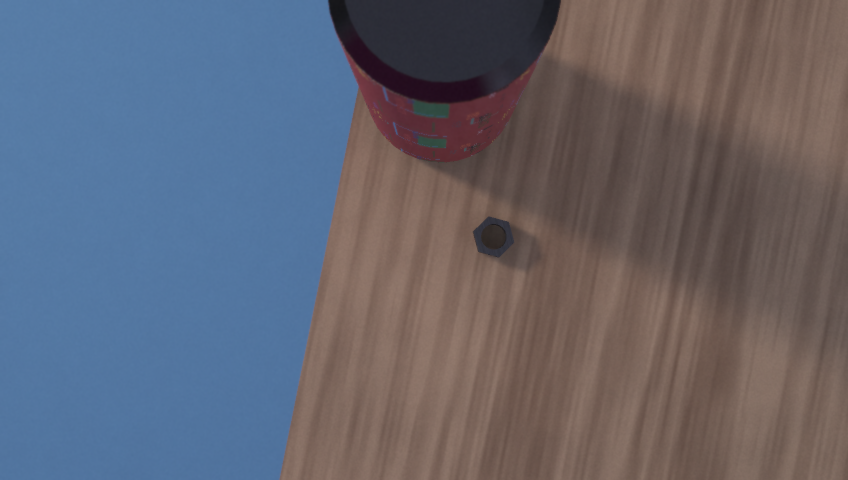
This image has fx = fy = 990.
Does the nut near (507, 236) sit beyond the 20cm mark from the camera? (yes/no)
yes
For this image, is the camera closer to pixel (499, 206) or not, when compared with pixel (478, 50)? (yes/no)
no
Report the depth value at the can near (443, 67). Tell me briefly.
Depth: 21.8cm.
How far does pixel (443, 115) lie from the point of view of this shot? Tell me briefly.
Pixel (443, 115) sits about 24.0cm away.
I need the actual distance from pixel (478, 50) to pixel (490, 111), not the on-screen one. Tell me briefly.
3.5cm or so.
